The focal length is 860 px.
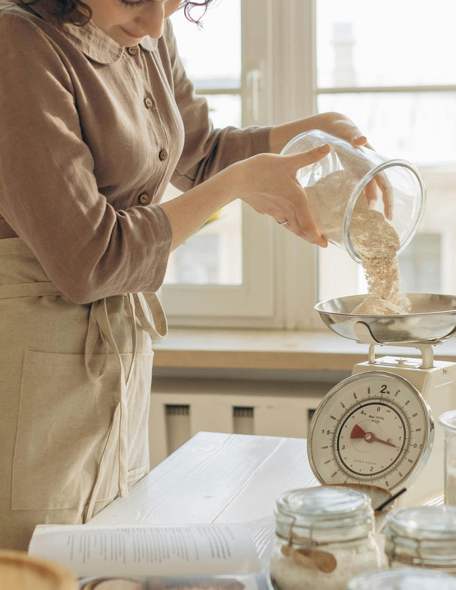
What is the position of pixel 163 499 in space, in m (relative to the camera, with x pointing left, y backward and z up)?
(0.09, -1.28, -0.30)

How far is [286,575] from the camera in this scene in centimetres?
81

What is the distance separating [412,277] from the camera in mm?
2453

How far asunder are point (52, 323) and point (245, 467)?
39cm

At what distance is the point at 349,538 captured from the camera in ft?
2.60

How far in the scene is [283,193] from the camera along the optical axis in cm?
123

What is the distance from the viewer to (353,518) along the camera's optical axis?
788 millimetres

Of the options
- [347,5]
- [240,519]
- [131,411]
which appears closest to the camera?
[240,519]

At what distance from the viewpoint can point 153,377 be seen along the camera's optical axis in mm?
2427

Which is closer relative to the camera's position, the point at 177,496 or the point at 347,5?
the point at 177,496

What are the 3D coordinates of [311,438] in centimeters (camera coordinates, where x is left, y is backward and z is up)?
(-11, -110, -18)

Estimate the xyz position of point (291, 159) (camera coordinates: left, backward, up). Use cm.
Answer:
(-9, -123, 19)

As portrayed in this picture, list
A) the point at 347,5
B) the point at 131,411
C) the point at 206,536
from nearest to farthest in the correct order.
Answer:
1. the point at 206,536
2. the point at 131,411
3. the point at 347,5

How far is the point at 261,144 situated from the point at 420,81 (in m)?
0.87

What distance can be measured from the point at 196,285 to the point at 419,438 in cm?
155

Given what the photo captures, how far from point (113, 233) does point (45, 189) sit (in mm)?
111

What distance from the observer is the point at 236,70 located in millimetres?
2449

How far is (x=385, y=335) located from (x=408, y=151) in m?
1.40

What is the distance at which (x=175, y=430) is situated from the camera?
7.64ft

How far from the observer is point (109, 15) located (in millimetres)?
1261

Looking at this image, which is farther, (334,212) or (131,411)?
(131,411)

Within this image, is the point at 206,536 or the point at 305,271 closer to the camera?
the point at 206,536

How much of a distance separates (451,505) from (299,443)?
68 cm
